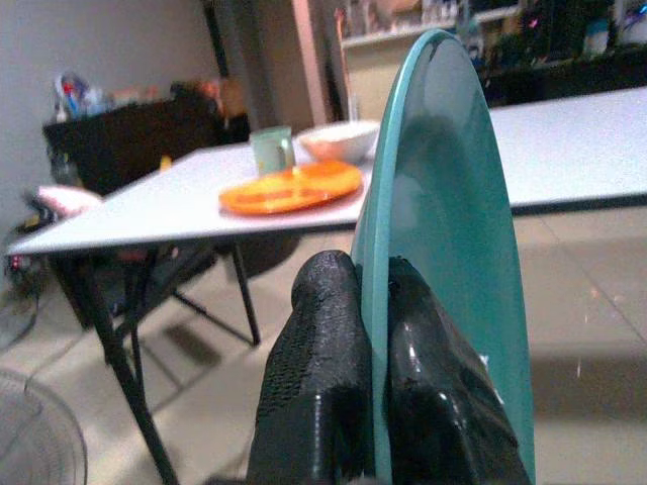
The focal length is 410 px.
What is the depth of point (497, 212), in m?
0.199
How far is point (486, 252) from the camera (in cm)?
20.2
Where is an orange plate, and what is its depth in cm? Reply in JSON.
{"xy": [299, 187], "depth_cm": 66.3}
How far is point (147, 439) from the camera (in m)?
0.838
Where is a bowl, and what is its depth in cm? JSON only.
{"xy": [345, 140], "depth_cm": 71.2}
